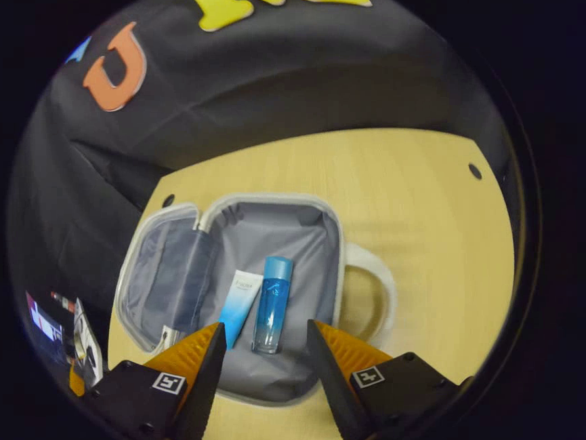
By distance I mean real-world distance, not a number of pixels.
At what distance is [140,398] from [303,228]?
13.60 inches

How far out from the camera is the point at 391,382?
0.196ft

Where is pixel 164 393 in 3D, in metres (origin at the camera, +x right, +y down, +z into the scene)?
(-0.044, 0.071, 0.045)

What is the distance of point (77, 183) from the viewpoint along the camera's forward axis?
42.2cm

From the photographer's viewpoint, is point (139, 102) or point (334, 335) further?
point (139, 102)

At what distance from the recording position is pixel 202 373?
2.82 inches

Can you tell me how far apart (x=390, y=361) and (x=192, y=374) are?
0.302ft

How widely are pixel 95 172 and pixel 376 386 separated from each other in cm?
74.7

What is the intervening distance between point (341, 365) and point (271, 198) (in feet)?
0.95

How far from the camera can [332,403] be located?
68 mm

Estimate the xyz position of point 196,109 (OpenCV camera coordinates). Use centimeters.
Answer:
(-23.0, -33.3, 46.9)

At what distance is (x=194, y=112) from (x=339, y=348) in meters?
0.61

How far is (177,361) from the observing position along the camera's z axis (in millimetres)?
77

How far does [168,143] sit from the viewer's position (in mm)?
507

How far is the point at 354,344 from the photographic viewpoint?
10.4 centimetres

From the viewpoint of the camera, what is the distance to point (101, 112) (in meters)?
0.33

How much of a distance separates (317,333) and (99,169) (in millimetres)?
696

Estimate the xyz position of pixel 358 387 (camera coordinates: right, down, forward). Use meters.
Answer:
(0.030, 0.073, 0.061)

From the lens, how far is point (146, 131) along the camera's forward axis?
447mm
